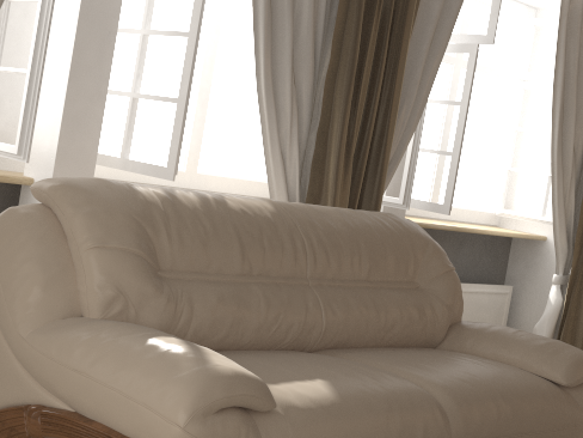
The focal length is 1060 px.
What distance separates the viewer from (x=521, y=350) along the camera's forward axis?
3.82m

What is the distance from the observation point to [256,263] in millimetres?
3321

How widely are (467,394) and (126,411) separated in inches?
47.4

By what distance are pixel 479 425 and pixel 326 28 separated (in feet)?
6.48

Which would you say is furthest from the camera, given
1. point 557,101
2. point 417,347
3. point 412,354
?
point 557,101

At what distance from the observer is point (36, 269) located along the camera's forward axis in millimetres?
2845

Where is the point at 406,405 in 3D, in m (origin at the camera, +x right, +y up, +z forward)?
(0.31, -0.51, 3.00)

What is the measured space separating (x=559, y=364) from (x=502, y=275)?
363 cm

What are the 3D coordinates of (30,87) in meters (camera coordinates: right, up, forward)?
(-0.93, 0.46, 3.69)

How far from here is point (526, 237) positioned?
698cm

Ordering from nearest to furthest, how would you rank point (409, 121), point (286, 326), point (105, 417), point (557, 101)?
point (105, 417) < point (286, 326) < point (409, 121) < point (557, 101)

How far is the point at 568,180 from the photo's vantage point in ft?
20.5

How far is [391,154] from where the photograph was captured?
5.00 meters

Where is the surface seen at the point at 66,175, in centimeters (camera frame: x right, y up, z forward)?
(-88, 17, 410)

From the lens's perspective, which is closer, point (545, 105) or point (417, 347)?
point (417, 347)

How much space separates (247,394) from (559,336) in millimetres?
4252

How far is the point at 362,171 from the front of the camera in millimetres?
4778

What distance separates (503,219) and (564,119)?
1347mm

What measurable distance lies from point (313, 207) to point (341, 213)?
113 mm

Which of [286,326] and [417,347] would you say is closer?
[286,326]

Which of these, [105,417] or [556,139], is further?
[556,139]

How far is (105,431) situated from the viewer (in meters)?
2.50

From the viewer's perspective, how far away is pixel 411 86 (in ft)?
16.5
